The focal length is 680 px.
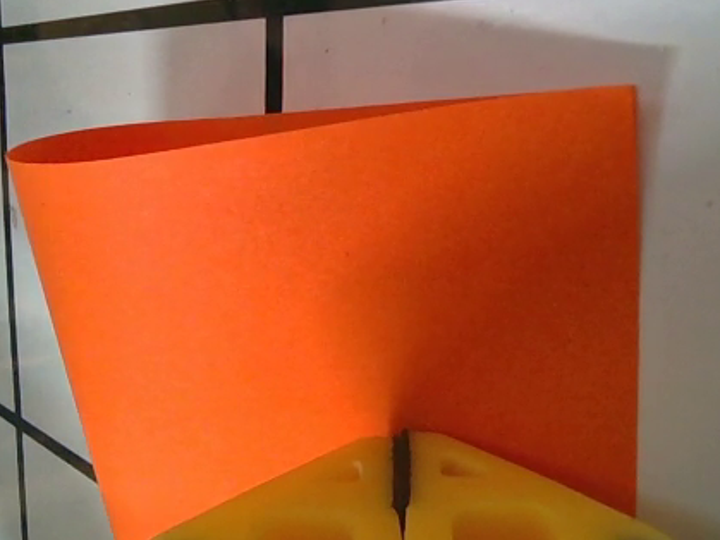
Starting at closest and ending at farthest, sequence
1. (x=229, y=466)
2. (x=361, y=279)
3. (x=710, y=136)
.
(x=710, y=136)
(x=361, y=279)
(x=229, y=466)

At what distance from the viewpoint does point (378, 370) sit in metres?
0.09

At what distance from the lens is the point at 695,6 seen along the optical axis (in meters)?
0.06

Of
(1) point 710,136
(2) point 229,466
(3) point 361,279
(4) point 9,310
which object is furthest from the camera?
(4) point 9,310

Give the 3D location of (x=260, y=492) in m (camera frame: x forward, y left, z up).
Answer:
(0.077, 0.011, -0.024)

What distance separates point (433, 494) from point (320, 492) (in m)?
0.01

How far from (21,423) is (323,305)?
0.13 metres

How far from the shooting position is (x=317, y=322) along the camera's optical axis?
9.2 cm

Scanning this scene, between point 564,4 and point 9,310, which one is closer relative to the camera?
point 564,4

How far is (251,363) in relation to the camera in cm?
9.9

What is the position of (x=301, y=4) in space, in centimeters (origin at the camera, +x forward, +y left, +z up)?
(9.9, 0.9, 3.9)

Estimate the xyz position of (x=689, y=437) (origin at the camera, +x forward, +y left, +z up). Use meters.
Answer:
(0.072, -0.035, -0.018)

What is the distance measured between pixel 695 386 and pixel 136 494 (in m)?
0.10

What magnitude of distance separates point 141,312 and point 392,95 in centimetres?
5.0

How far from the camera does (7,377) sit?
0.19 metres

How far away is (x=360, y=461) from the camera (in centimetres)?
8.3

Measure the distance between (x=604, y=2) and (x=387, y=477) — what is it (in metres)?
0.06

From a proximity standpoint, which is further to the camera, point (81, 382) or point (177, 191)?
point (81, 382)

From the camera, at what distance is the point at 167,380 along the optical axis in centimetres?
10.8

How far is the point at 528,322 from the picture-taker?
7.9cm

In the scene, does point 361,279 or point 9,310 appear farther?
point 9,310

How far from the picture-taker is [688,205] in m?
0.07

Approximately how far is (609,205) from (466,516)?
0.118ft
